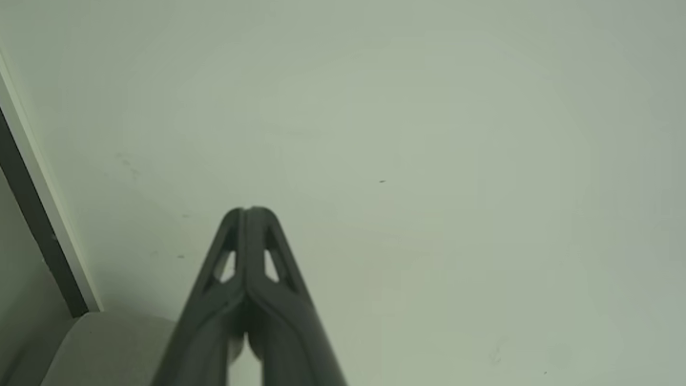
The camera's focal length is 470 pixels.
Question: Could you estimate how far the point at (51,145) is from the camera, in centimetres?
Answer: 59.1

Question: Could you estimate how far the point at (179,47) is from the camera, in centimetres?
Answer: 55.7

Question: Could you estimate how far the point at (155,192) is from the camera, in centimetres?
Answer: 65.9

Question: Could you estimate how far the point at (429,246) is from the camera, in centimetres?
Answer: 69.2

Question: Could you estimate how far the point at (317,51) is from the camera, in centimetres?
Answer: 58.9

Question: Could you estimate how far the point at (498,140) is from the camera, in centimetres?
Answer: 61.2

